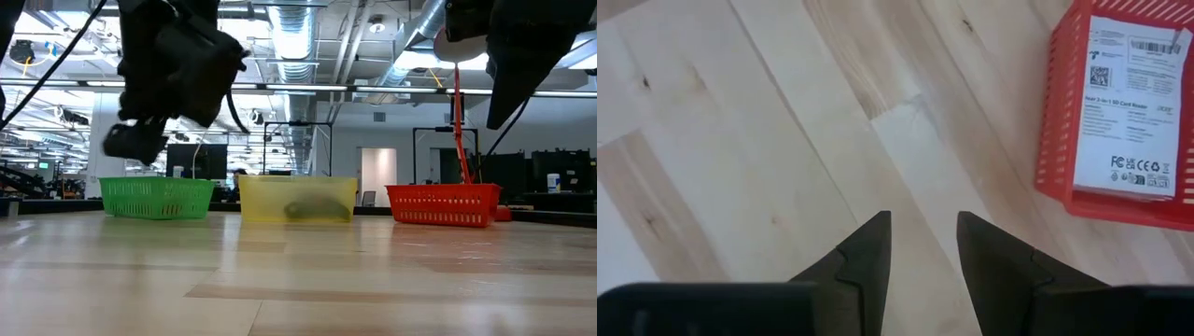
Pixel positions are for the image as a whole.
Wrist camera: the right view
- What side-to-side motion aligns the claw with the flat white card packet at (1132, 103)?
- right by 14.8 cm
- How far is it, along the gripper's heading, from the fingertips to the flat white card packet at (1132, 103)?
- 10.9 cm
